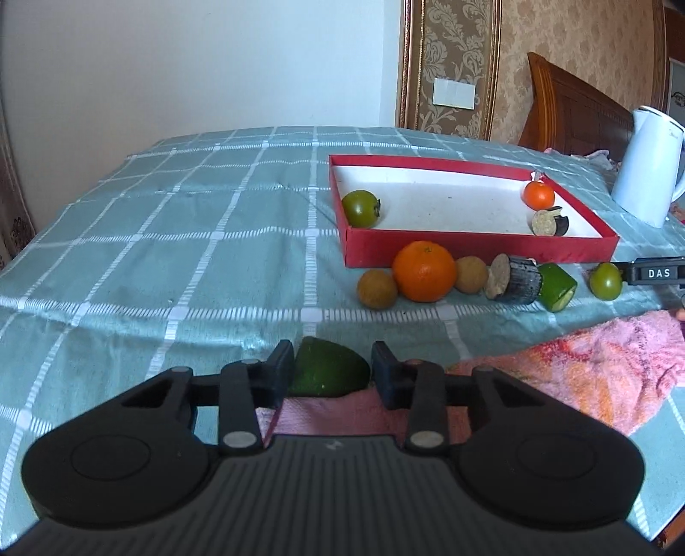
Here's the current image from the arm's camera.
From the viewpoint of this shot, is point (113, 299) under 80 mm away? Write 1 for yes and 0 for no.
0
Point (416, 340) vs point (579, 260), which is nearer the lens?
Point (416, 340).
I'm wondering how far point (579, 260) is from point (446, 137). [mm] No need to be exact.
507 mm.
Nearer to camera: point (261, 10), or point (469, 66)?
Point (261, 10).
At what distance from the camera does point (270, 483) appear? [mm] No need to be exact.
47 mm.
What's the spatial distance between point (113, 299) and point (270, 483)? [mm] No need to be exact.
220 mm.
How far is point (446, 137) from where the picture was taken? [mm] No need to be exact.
667 mm.
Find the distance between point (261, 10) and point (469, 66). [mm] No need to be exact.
667 mm.
